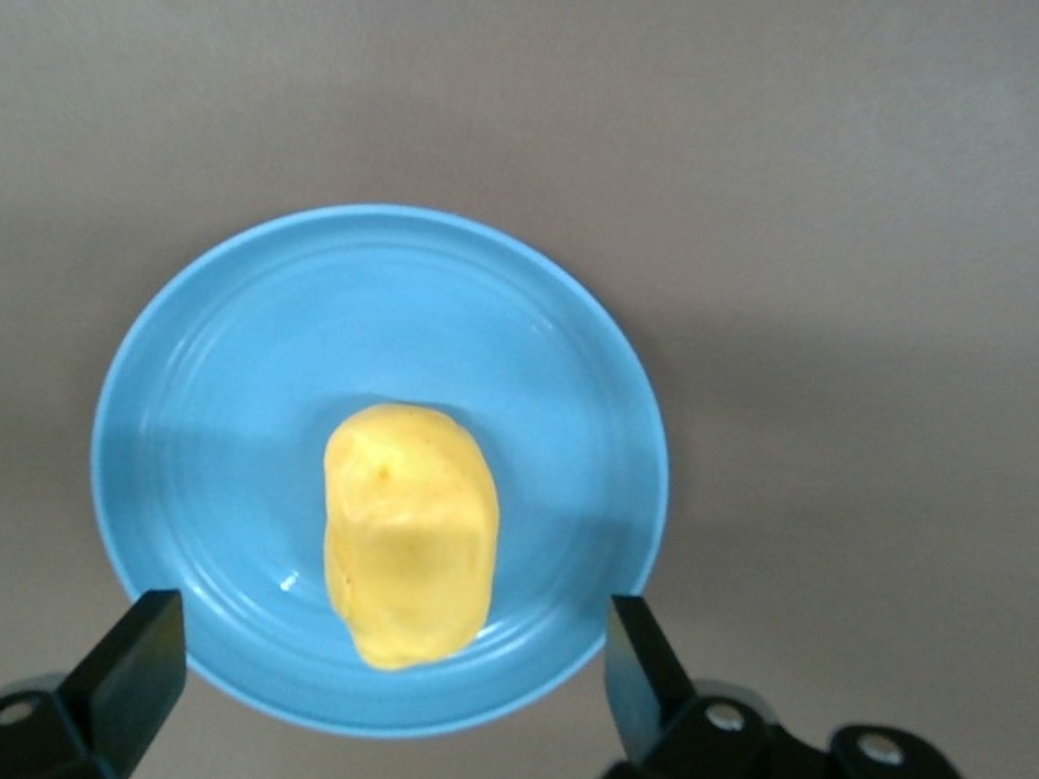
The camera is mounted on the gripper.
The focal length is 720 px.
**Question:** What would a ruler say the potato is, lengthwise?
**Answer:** 8.4cm.

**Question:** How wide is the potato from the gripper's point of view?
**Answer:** 5.6cm.

